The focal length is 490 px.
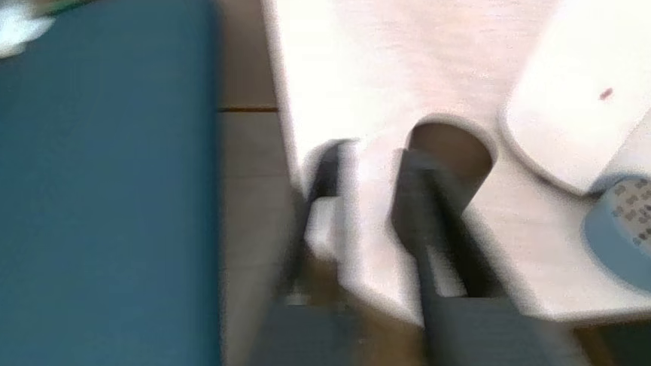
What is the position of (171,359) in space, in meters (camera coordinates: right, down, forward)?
(-0.205, 0.237, 0.669)

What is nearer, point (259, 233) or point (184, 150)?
point (184, 150)

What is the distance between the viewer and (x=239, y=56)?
1689 mm

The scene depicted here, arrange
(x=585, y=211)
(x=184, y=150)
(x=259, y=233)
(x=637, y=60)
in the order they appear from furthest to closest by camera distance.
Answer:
(x=259, y=233), (x=184, y=150), (x=585, y=211), (x=637, y=60)

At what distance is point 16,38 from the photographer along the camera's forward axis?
1.118 m

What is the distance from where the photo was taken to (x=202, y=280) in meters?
0.764

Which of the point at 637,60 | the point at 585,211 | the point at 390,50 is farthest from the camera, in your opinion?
the point at 390,50

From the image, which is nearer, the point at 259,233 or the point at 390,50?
the point at 390,50

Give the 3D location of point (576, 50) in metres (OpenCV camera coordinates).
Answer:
(0.255, -0.135, 0.496)

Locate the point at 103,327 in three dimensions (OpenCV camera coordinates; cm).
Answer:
(-30.5, 20.0, 68.5)

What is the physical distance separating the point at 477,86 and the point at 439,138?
0.311 meters

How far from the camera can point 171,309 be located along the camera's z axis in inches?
28.27

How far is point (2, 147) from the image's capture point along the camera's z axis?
89.4 cm

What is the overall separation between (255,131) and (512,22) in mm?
1083

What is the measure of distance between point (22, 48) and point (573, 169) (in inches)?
45.10

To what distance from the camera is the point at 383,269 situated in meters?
0.466

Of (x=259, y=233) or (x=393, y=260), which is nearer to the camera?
(x=393, y=260)

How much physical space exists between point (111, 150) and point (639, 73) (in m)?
0.836

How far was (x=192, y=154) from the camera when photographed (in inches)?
37.24

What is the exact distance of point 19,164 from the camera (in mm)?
870

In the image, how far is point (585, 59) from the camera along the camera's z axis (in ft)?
1.611

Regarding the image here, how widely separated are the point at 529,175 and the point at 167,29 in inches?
38.62

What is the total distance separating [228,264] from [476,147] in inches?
36.03
